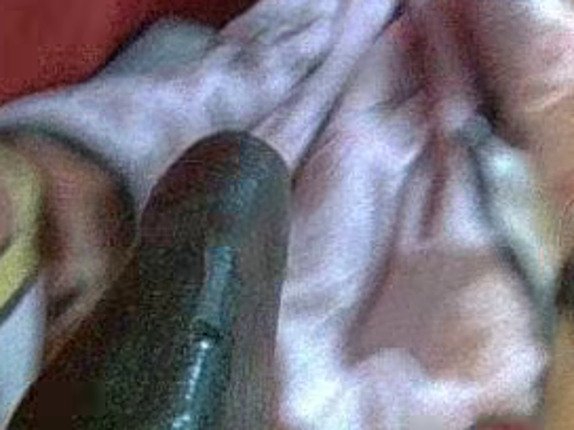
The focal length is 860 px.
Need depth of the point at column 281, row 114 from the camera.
about 35.1 cm

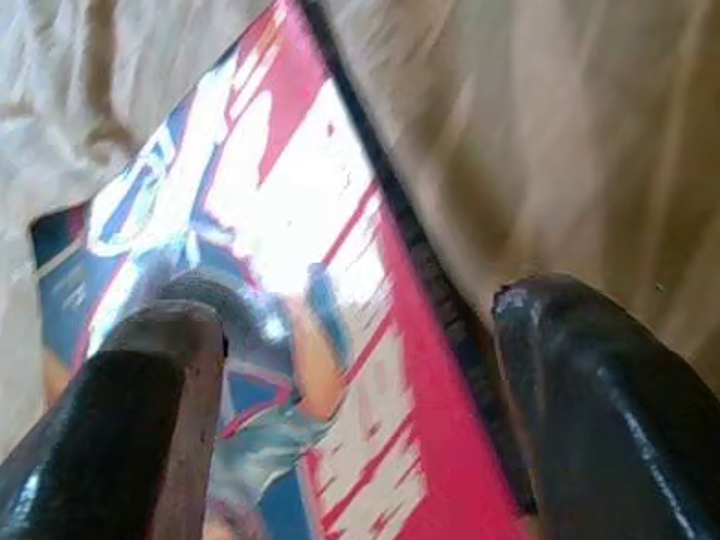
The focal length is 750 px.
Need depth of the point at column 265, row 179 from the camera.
about 23.0 cm

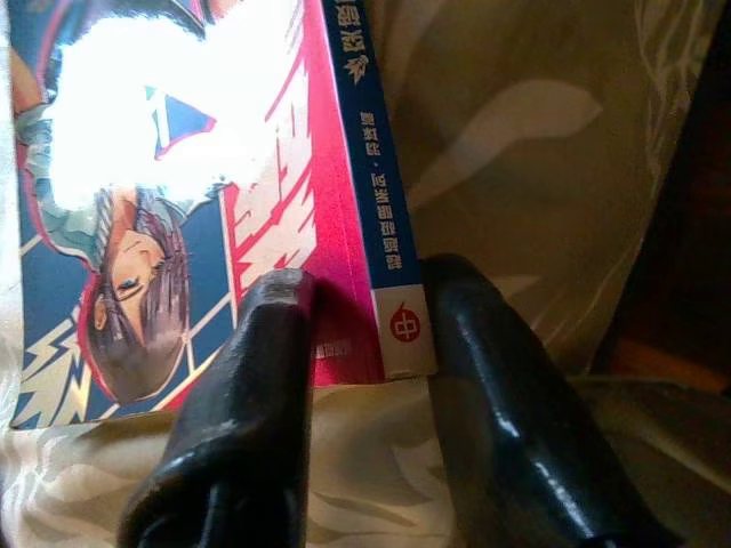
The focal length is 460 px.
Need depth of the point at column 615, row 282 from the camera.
about 16.3 cm

